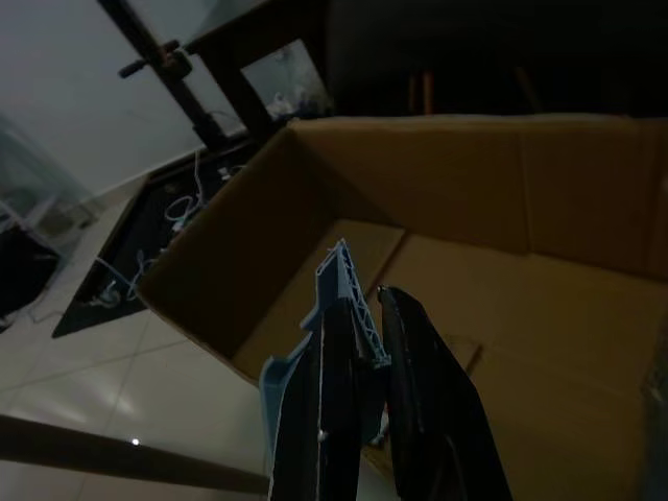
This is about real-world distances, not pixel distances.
### Length of the straight line joining the spot at pixel (215,472) and the spot at pixel (493,348)?
53.4 cm

### Looking at this photo, what's the depth of the spot at pixel (545,187)?
43.5 cm

### Would the spot at pixel (295,421) be farther from the viewpoint than the spot at pixel (533,206)? (Y/N)
N

### Given the spot at pixel (385,260) and the spot at pixel (598,382), return the one closer to the camera.
the spot at pixel (598,382)

### What depth would a depth sensor at the camera report for the spot at pixel (493,348)?
44.8 cm

### What's the range from the camera to the spot at pixel (215,472)?
71.8 cm

### dist the spot at pixel (598,382) to the spot at pixel (385,260)?
30.5 cm

